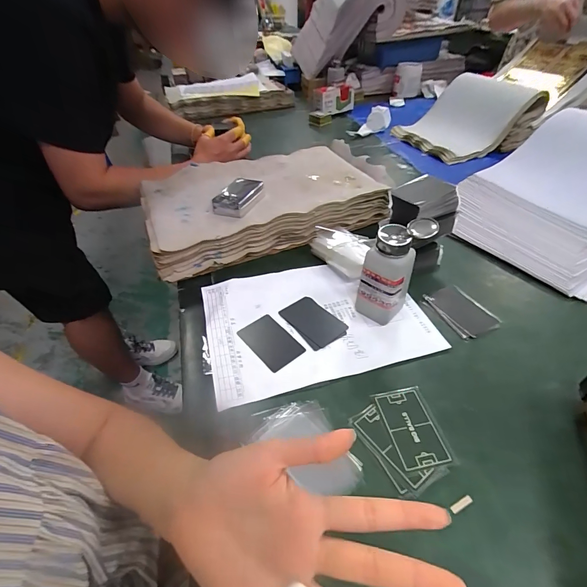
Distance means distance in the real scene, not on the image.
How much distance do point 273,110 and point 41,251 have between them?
91.3cm

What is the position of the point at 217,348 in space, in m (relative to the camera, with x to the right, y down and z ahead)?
(-0.099, 0.071, 0.439)

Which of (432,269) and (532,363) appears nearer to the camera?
(532,363)

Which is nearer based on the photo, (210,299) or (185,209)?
(210,299)

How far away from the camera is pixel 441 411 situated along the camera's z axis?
37.0cm

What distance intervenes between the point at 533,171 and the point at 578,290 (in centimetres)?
32.1

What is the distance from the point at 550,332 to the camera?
447mm

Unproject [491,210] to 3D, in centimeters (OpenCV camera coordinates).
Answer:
(35.8, -15.1, 61.2)

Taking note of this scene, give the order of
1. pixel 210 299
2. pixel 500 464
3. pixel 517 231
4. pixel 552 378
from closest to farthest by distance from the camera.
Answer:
pixel 500 464, pixel 552 378, pixel 210 299, pixel 517 231

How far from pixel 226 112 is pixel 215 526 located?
1267 mm

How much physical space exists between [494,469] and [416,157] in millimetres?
811

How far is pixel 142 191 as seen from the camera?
25.25 inches

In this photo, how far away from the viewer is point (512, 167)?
27.66 inches

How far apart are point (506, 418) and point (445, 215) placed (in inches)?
11.25

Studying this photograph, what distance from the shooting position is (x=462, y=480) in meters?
0.317

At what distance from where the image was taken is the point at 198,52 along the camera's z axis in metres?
0.842

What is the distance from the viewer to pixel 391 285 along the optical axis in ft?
1.355

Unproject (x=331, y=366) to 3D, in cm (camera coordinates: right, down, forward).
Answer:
(4.7, 9.0, 41.5)

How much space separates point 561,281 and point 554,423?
9.61 inches

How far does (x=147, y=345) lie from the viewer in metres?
1.324

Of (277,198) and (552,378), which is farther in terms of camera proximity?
(277,198)

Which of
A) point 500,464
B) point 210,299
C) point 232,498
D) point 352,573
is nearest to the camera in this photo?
point 352,573

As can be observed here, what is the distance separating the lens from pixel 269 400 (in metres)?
0.382
